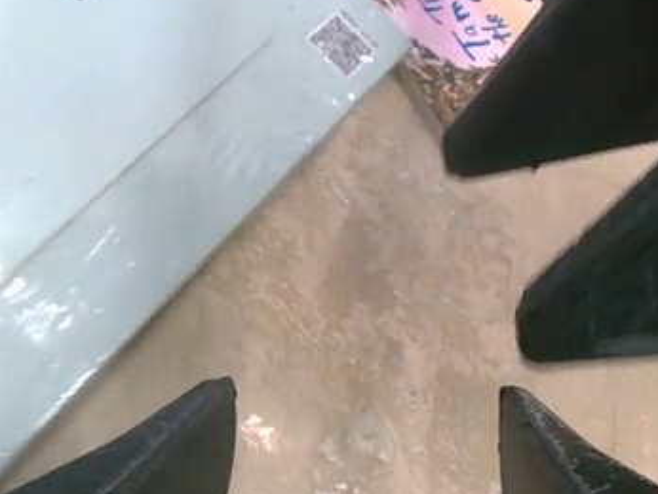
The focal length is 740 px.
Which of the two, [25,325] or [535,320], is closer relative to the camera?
[535,320]

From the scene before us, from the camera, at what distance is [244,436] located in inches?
8.28

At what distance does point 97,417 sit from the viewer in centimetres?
19.6

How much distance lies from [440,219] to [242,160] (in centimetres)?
8.1

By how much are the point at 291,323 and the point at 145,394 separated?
0.160 ft

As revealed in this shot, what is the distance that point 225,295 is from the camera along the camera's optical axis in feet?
0.73

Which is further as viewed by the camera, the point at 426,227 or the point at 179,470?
the point at 426,227

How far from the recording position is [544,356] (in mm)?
120

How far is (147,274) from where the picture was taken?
7.82 inches

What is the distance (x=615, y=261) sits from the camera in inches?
4.33

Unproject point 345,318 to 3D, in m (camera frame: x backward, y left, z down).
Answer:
(-0.238, -0.005, 0.023)

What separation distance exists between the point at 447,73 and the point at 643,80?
11.8cm

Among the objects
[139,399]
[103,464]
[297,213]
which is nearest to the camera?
[103,464]

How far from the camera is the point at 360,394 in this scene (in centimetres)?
23.0

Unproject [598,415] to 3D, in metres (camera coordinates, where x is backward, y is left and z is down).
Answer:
(-0.270, -0.102, 0.064)

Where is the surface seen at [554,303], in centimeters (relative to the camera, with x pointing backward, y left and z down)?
(-11.5, -3.6, 0.9)

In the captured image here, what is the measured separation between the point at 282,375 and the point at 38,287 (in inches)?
2.86

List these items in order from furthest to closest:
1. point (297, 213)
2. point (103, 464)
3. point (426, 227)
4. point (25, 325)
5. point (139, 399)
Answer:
point (426, 227), point (297, 213), point (139, 399), point (25, 325), point (103, 464)

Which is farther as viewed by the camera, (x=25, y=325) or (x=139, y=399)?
(x=139, y=399)

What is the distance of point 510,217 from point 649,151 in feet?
0.34

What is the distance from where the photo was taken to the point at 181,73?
223 millimetres

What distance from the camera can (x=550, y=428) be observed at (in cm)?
11.3

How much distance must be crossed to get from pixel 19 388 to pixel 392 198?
0.14 m
